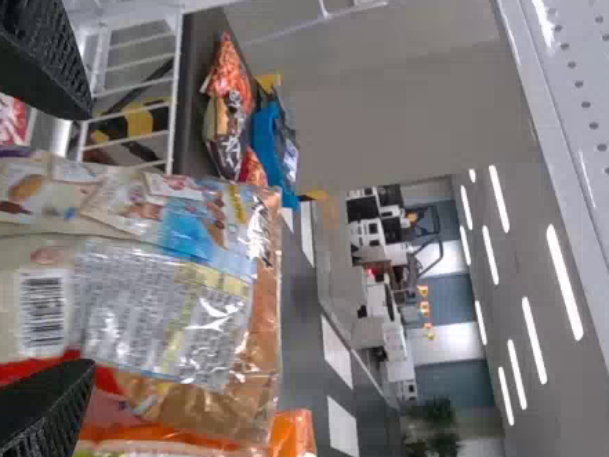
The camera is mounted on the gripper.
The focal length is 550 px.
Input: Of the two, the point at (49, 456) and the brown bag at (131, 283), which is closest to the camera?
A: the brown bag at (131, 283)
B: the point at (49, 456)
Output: B: the point at (49, 456)
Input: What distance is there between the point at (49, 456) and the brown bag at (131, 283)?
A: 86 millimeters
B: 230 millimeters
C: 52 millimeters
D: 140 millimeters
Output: D: 140 millimeters
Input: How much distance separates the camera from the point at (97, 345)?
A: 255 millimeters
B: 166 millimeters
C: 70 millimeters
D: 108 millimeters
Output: A: 255 millimeters
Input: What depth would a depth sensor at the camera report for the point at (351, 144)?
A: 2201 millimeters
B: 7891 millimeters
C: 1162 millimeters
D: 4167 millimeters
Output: A: 2201 millimeters
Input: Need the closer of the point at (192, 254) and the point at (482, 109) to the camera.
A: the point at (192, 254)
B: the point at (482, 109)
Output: A: the point at (192, 254)
